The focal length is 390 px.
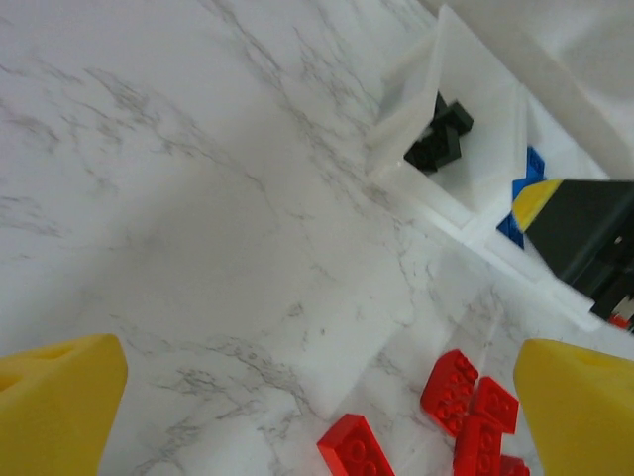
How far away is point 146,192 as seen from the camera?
0.777 ft

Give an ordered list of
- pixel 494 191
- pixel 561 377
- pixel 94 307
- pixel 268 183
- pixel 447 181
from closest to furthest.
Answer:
pixel 561 377 → pixel 94 307 → pixel 268 183 → pixel 494 191 → pixel 447 181

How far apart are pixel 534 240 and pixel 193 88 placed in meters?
0.242

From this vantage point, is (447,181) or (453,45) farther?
(447,181)

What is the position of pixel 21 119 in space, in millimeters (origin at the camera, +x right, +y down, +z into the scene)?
(-161, -64, 209)

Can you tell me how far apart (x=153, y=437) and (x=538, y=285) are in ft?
1.241

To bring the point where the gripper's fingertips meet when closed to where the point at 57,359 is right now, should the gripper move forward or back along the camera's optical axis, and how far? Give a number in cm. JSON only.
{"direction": "back", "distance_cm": 1.8}

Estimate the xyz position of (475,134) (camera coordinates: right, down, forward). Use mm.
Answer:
(169, -107, 406)

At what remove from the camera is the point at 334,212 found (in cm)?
31.8

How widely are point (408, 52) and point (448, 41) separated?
0.037 m

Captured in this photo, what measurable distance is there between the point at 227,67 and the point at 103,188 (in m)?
0.136

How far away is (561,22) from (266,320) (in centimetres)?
53.5

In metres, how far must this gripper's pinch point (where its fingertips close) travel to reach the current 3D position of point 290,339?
0.177

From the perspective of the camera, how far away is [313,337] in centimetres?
27.7

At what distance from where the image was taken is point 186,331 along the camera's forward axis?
0.230 meters

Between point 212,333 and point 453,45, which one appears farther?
point 453,45

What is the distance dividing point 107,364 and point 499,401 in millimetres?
346

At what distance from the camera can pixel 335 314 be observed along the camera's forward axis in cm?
29.3

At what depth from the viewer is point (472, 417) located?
1.049ft

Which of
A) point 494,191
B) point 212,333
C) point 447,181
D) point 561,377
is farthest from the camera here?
point 447,181

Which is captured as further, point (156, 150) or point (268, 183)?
point (268, 183)

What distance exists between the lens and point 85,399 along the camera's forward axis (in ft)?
0.260

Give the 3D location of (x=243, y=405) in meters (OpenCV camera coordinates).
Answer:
(-0.045, 0.103, 0.237)

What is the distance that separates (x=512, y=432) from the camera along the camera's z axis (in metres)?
0.335

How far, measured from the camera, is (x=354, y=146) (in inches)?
13.83

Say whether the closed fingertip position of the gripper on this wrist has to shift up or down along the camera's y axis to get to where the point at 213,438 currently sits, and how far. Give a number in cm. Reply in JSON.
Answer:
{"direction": "down", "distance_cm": 8.7}

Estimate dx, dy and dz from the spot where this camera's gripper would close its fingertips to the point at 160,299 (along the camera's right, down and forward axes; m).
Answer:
(-0.091, 0.008, 0.131)
